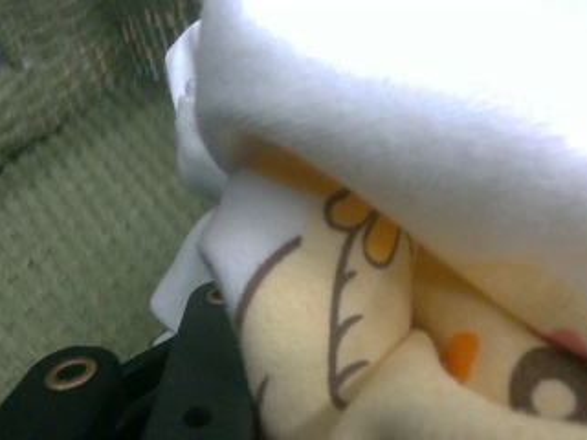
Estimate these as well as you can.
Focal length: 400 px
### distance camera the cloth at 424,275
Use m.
0.069 meters

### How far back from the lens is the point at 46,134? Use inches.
11.9 inches

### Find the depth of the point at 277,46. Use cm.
5.8 centimeters

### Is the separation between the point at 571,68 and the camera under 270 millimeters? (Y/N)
N

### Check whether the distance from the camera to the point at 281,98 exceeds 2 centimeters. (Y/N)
Y

